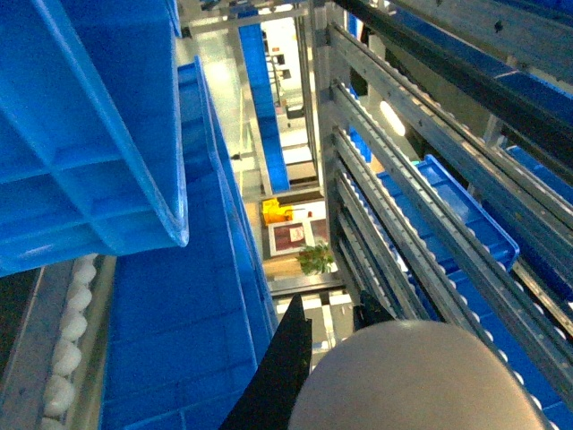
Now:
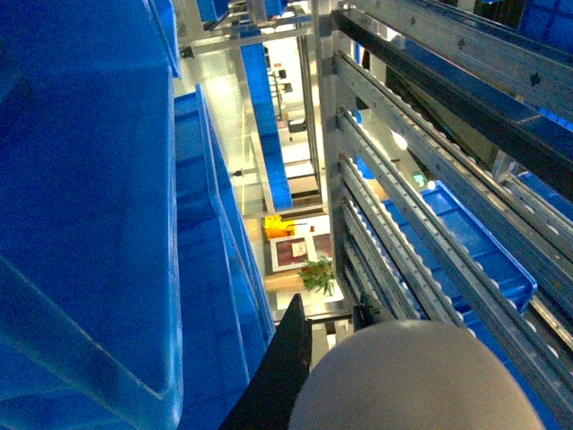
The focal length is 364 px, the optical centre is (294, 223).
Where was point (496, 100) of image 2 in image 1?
[471, 55]
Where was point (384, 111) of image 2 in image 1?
[373, 76]
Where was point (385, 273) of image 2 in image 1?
[376, 239]
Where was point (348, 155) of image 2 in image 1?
[342, 127]
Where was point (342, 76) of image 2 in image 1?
[335, 47]
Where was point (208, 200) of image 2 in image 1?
[207, 156]
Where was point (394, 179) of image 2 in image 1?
[383, 143]
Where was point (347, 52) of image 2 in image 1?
[341, 24]
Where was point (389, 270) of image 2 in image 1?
[379, 235]
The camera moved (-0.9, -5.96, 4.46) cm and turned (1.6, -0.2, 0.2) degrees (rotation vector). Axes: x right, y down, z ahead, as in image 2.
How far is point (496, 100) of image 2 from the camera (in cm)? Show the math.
In image 1: (471, 55)
Lens distortion: small
Without the rotation = (471, 55) rotated by (-1.6, 0.2, -0.2) degrees = (470, 66)
Shift in y = 66 − 100 = -34 px
Pixels from centre = 66 − 223 = -157 px
Depth = (focal length × move down − pixels from centre × move ahead) ÷ shift = (364 × (-5.96) − (-157) × 4.46) ÷ (-34) = (-2169.44 − (-700.22)) ÷ (-34) = -1469.22 ÷ (-34) = 43.2 cm
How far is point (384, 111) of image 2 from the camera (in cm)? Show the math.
In image 1: (373, 76)
Lens distortion: small
Without the rotation = (373, 76) rotated by (-1.6, 0.2, -0.2) degrees = (373, 87)
Shift in y = 87 − 111 = -24 px
Pixels from centre = 87 − 223 = -136 px
Depth = (focal length × move down − pixels from centre × move ahead) ÷ shift = (364 × (-5.96) − (-136) × 4.46) ÷ (-24) = (-2169.44 − (-606.56)) ÷ (-24) = -1562.88 ÷ (-24) = 65.1 cm
